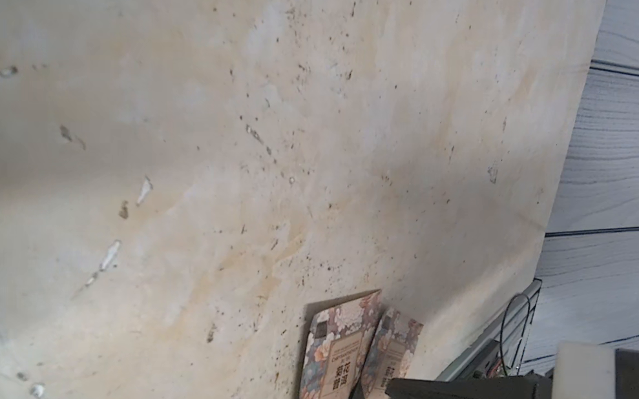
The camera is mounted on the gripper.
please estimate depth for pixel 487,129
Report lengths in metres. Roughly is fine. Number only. 0.37
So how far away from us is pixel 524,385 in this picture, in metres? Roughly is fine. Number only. 0.24
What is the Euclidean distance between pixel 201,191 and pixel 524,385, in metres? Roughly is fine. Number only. 0.20
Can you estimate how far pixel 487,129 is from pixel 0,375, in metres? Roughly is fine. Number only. 0.36
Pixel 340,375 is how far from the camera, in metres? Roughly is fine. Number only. 0.25
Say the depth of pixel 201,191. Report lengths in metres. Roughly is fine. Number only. 0.15
